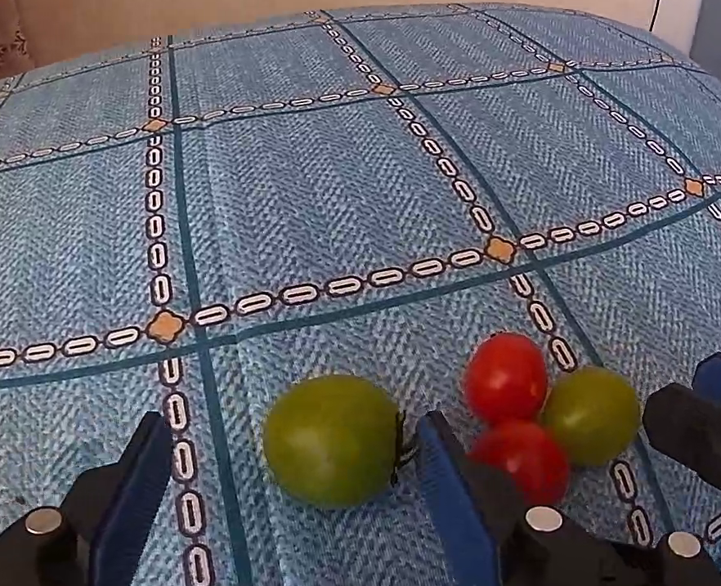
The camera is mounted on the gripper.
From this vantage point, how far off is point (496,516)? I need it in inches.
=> 3.1 in
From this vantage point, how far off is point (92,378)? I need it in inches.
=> 5.7 in
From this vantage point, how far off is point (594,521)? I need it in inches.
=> 4.9 in
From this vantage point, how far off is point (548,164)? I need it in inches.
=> 8.7 in
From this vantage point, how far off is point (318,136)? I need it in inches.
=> 9.0 in
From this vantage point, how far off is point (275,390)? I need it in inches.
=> 5.8 in
